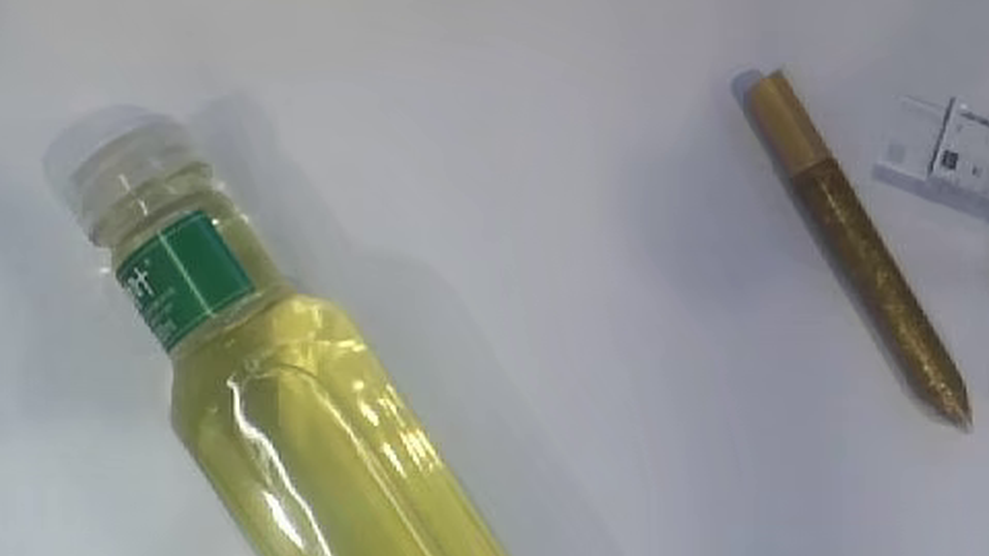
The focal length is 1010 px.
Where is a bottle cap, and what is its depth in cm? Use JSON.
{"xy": [112, 149], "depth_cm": 28.7}
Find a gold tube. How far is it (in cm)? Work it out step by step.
Location: (828, 199)
Endpoints: (761, 82), (962, 428)
Size in the image = √((962 − 761)² + (428 − 82)²) = 400 px
Actual size ≈ 12.7 cm
Distance = focal length × actual size / size in the image = 1010 × 12.7 / 400 = 32.1 cm
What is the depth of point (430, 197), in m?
0.332
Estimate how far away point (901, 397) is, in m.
0.337
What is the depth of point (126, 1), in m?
0.329
